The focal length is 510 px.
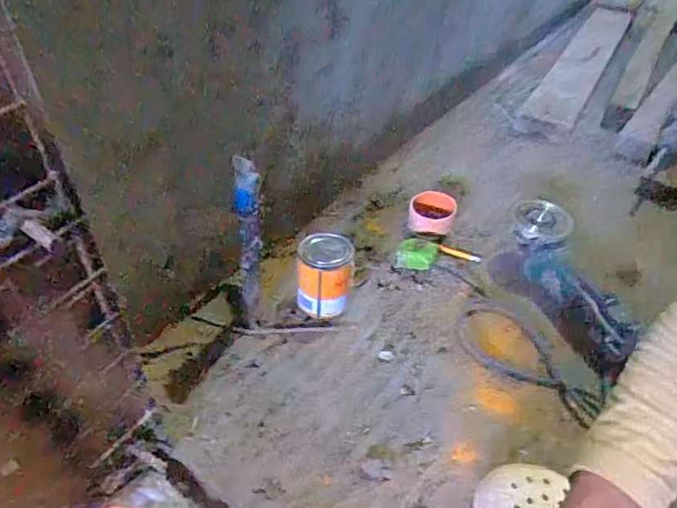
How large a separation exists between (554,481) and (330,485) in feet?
0.833

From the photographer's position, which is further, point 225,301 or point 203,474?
point 225,301

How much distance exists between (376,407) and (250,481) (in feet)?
0.615

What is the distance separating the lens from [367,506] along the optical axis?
589 mm

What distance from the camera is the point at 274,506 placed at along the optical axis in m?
0.584

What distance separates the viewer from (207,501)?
576mm

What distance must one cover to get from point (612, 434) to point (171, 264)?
21.60 inches

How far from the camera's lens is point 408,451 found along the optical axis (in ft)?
2.079

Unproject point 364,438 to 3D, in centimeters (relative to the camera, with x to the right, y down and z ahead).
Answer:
(3.3, 23.8, 64.7)

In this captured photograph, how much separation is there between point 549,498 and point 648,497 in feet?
0.739

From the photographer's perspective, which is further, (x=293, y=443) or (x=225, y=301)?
(x=225, y=301)

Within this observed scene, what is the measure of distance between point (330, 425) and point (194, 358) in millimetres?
217

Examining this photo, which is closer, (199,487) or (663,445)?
(663,445)

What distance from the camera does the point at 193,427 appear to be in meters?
0.623

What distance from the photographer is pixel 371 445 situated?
0.641 metres

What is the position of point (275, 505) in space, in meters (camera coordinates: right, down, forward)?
(-0.074, 0.295, 0.585)

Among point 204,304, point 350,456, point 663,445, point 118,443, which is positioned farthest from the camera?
point 204,304

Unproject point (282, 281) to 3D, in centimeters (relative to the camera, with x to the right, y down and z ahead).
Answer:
(-8.4, 4.1, 75.1)

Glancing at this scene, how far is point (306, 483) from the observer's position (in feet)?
1.992

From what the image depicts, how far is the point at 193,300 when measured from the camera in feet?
2.398

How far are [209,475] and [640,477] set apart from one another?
0.451 m

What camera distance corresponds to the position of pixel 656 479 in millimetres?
343

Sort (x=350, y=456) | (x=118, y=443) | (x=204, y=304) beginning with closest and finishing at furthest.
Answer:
(x=118, y=443) → (x=350, y=456) → (x=204, y=304)
